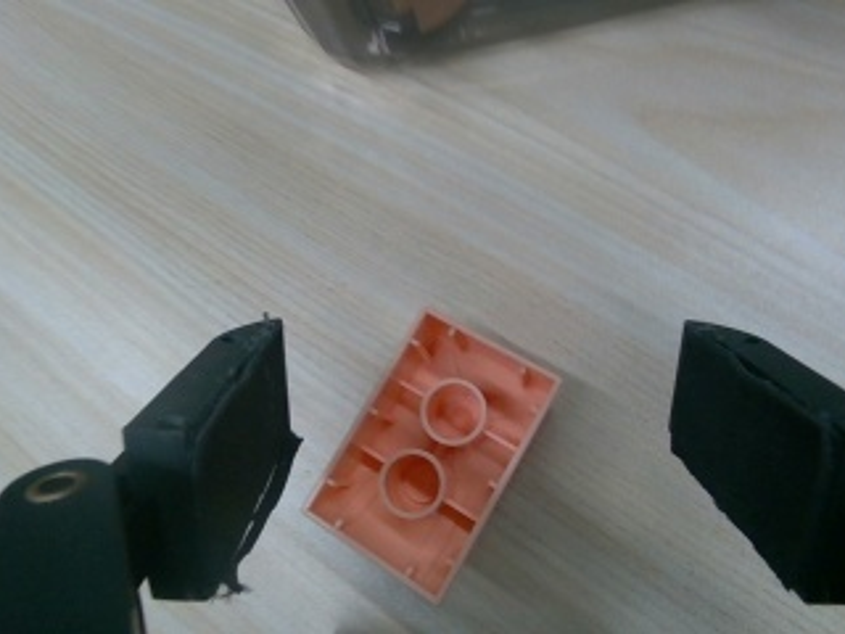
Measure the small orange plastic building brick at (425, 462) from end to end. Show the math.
True size: about 4.7 cm
Endpoints: (371, 555), (495, 346)
Size in the image = sqrt((495 - 371)^2 + (555 - 346)^2) = 243 px
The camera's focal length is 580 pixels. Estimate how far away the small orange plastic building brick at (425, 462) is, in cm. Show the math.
Depth = focal length * true size / size in the image = 580 * 4.7 / 243 = 11.2 cm
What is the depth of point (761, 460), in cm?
7.2
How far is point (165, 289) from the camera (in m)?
0.158
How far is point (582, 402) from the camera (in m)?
0.133
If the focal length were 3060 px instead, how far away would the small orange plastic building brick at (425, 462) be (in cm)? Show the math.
Depth = focal length * true size / size in the image = 3060 * 4.7 / 243 = 59.2 cm
